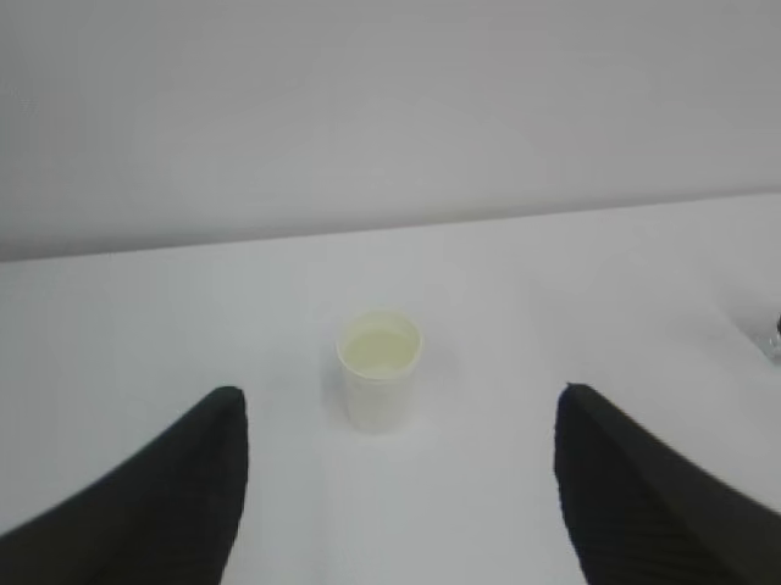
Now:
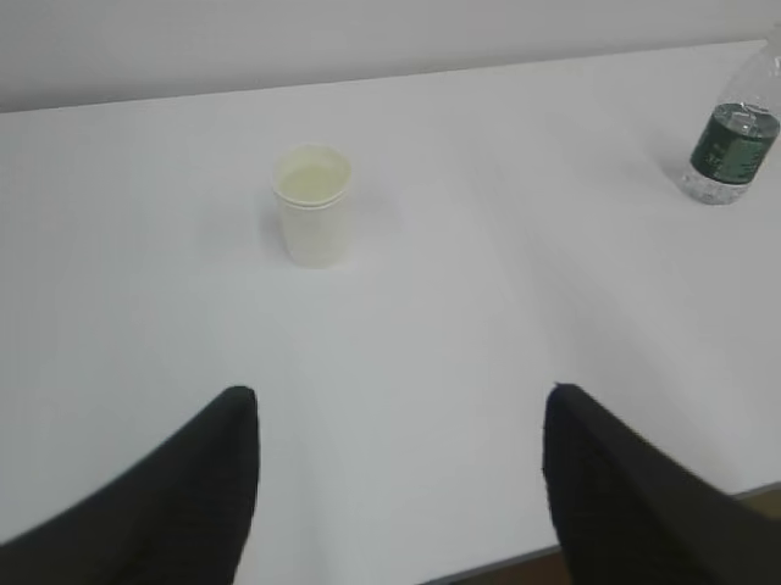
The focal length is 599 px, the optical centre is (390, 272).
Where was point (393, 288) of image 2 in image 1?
[460, 464]
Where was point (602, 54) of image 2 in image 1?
[669, 200]
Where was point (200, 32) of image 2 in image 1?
[275, 183]
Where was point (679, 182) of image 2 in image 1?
[765, 347]
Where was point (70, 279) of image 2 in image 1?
[130, 440]
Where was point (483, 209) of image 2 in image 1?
[554, 372]
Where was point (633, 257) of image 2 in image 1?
[724, 439]
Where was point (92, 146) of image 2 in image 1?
[164, 293]
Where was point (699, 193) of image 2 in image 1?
out of view
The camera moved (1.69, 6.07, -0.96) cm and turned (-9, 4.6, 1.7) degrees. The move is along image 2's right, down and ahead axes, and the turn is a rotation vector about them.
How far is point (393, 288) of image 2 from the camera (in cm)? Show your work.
Match in image 1: (460, 464)
Lens distortion: small
Without the rotation = (460, 464) rotated by (9, -4.6, -1.7) degrees = (414, 362)
Disparity in y = 362 - 288 = 74 px
Pixels from centre = 362 - 272 = 90 px
Depth = (focal length · move down - pixels from centre · move ahead) / disparity = (599 · 6.07 - 90 · (-0.96)) / 74 = (3635.93 - (-86.4)) / 74 = 3722.33 / 74 = 50.3 cm
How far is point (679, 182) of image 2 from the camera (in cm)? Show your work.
Match in image 1: (765, 347)
Lens distortion: small
Without the rotation = (765, 347) rotated by (9, -4.6, -1.7) degrees = (700, 241)
Disparity in y = 241 - 182 = 59 px
Pixels from centre = 241 - 272 = -31 px
Depth = (focal length · move down - pixels from centre · move ahead) / disparity = (599 · 6.07 - (-31) · (-0.96)) / 59 = (3635.93 - 29.76) / 59 = 3606.17 / 59 = 61.1 cm
